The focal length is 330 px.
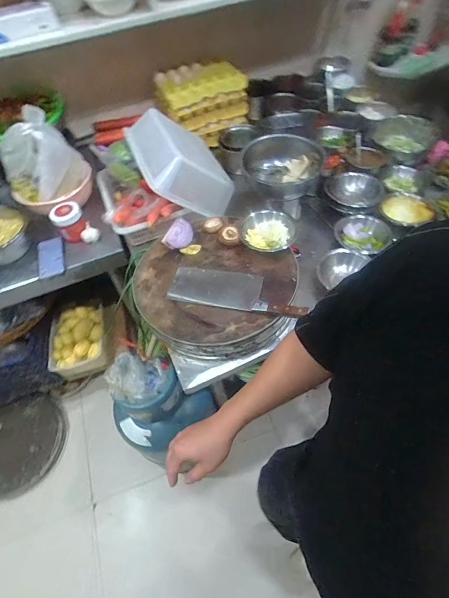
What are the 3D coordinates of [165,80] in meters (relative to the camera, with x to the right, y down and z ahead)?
(-0.214, -0.793, 1.209)

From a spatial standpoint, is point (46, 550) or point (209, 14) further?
point (46, 550)

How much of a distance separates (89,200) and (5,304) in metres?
0.429

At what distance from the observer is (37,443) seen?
1385mm

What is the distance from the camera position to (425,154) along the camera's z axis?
3.590 feet

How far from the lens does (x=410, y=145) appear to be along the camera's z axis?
1.189 m

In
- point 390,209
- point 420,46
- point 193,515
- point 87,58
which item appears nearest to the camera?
point 390,209

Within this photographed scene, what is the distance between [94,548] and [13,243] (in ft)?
3.916

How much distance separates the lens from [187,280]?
857 millimetres

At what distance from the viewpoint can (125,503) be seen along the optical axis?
1342 millimetres

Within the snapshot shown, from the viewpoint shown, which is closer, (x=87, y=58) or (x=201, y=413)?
(x=201, y=413)

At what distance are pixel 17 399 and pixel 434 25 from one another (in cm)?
230.4

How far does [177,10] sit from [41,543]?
1.980 meters

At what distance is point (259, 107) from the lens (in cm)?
138.2

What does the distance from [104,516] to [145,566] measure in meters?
0.239

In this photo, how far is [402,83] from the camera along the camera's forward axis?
1424 mm

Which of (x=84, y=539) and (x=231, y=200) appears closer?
(x=231, y=200)

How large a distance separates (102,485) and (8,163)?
1.241m

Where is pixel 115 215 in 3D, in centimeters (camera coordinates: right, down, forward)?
(-31.3, -23.9, 95.5)

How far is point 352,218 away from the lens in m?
0.989

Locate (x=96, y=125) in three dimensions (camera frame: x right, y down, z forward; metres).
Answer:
(-0.498, -0.675, 1.299)

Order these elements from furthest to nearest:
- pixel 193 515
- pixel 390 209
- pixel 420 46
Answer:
pixel 420 46
pixel 193 515
pixel 390 209

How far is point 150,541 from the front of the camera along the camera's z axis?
128.8 centimetres
